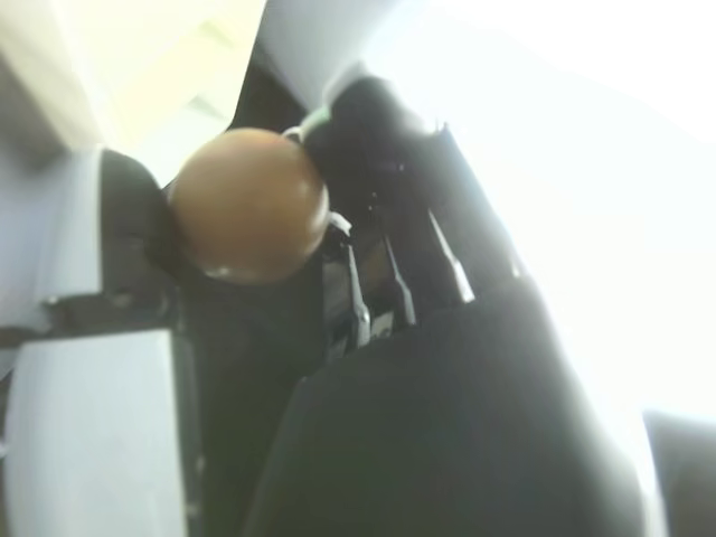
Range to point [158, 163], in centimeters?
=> Roughly 36 centimeters
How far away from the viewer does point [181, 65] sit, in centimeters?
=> Roughly 28 centimeters
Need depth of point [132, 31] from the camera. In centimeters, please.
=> Roughly 20 centimeters
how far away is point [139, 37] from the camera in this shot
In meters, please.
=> Roughly 0.20 meters
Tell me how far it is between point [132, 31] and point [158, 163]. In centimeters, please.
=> Roughly 18 centimeters
